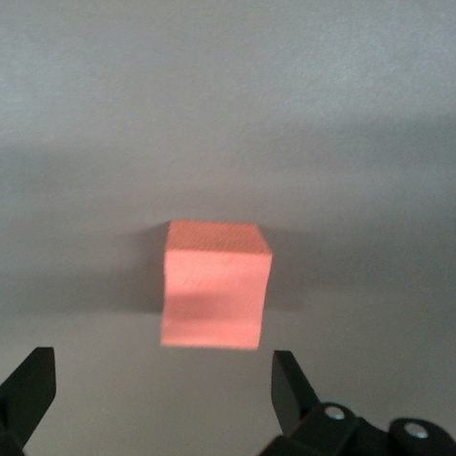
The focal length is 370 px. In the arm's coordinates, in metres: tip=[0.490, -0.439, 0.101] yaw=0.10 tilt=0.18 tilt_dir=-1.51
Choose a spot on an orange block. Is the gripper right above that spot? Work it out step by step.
Orange block: at (217, 266)
Spot straight below the gripper: (169, 316)
Gap right in the image ≈ 0.027 m
Gap up in the image ≈ 0.031 m
Image right, in the arm's axes = (cos(yaw), sin(yaw)) = (cos(0.10), sin(0.10)) = (0.995, 0.100)
Image up, in the arm's axes = (-sin(yaw), cos(yaw)) = (-0.100, 0.995)
Move = gap right * image right + gap up * image up = 0.027 * (0.995, 0.100) + 0.031 * (-0.100, 0.995) = (0.024, 0.034) m
Target = tip + move = (0.490, -0.439) + (0.024, 0.034) = (0.514, -0.405) m
Distance to move = sqrt(0.024^2 + 0.034^2) = 0.042 m
Lined up (within 0.02 m)? 0.042 >= 0.02, so no
